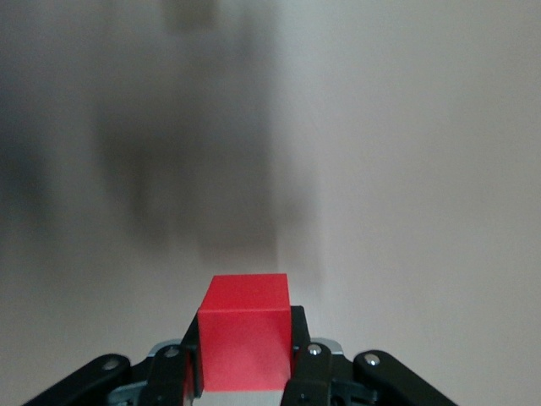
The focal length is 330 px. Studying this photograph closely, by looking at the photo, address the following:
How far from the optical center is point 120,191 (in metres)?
0.216

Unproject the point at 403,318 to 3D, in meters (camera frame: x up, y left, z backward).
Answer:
(-0.079, -0.091, -0.225)

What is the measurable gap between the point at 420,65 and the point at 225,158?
15.6 centimetres

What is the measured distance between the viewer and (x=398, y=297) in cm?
22.6

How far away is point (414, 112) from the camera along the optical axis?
233 millimetres

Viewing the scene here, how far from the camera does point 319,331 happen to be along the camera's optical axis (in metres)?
0.221

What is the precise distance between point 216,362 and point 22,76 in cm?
22.5

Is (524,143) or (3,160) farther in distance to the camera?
(524,143)

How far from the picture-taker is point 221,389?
4.81 inches

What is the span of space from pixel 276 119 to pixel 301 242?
86 mm

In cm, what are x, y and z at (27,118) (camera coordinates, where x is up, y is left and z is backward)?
(5.6, 16.2, -21.4)

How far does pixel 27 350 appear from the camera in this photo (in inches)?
8.15

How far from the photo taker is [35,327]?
208mm

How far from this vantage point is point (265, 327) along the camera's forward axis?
0.121 m

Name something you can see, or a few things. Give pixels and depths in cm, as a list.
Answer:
- red cube (245,326): 12.1 cm

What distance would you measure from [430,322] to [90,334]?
229mm

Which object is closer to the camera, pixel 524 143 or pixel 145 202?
pixel 145 202
